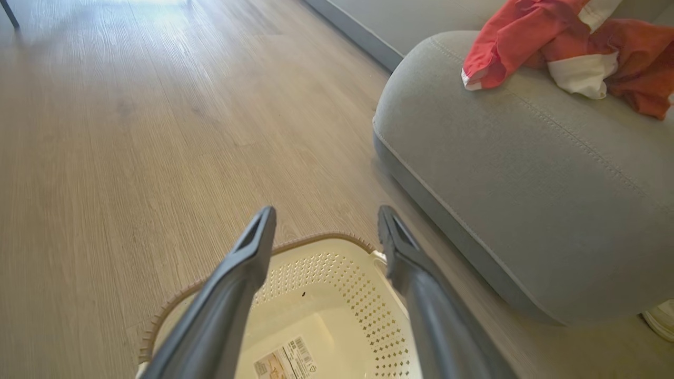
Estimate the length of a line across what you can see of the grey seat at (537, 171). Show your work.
True span ≈ 35.4 cm
Endpoints: (489, 282), (572, 95)
Span in the image = √((572 - 489)² + (282 - 95)²) = 205 px
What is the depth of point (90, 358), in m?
0.337
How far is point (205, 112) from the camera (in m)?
0.698
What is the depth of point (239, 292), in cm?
7.1
